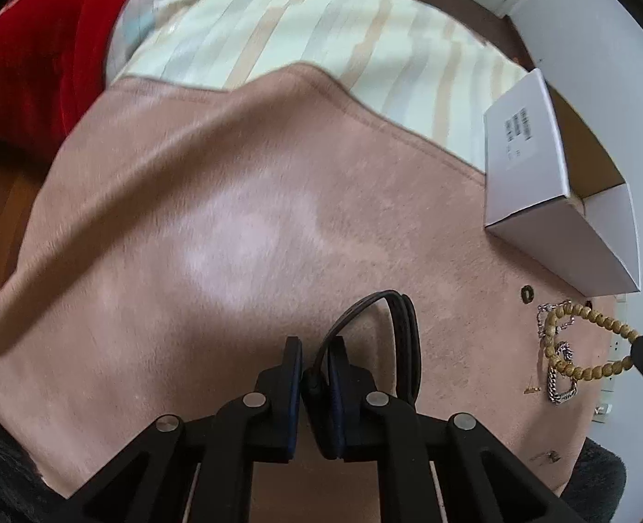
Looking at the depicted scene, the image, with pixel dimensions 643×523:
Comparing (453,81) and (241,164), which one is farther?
(453,81)

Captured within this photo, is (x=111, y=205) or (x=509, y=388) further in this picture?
(x=509, y=388)

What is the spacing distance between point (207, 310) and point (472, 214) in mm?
174

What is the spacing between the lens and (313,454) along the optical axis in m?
0.128

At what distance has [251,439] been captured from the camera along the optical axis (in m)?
0.062

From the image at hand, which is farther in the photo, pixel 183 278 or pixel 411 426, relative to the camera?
pixel 183 278

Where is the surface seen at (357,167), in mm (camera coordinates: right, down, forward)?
(21, -55, 159)

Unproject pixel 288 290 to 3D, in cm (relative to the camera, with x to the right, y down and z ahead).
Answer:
(-1.6, 1.5, 14.0)

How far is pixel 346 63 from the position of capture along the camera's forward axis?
5.85 inches

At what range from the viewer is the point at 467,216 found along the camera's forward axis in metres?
0.171

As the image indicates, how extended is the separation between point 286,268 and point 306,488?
0.414 feet

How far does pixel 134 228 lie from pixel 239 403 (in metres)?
0.108

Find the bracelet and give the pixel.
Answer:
[588,354]

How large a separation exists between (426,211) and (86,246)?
0.648 feet

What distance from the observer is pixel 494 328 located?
16.4cm

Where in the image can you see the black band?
(396, 322)

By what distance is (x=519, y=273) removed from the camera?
6.93 inches

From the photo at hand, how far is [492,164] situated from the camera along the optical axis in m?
0.169

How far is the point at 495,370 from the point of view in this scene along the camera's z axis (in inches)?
6.28
